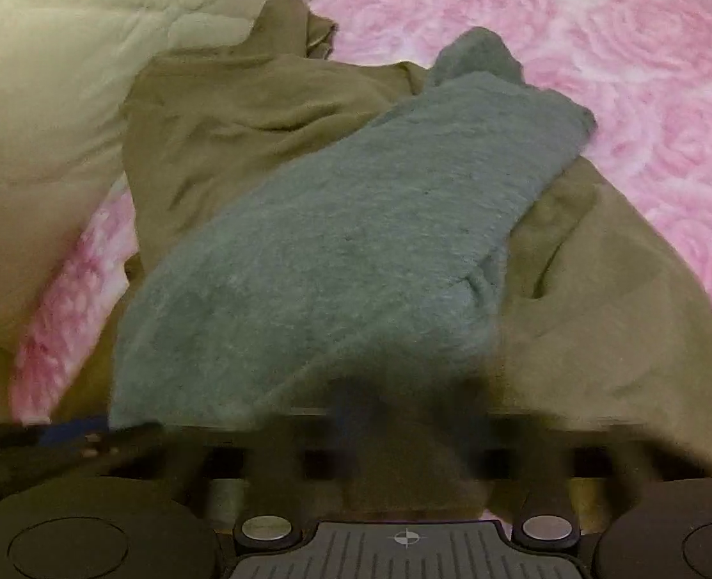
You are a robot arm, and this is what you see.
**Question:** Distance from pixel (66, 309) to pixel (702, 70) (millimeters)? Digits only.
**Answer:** 616

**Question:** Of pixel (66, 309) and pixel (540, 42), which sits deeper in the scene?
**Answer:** pixel (66, 309)

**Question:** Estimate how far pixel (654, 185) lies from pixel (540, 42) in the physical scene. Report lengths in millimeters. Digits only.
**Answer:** 140

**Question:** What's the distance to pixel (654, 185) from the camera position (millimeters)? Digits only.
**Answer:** 232

